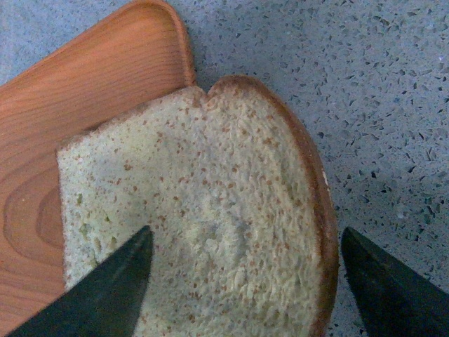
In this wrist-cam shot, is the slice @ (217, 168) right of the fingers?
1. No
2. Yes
1. No
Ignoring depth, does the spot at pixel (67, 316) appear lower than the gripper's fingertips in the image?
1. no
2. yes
2. yes
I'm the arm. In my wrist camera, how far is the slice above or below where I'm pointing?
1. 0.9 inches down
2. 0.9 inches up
2. 0.9 inches up
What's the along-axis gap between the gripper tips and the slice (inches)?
0.4 inches
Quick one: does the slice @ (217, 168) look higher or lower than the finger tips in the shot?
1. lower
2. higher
2. higher
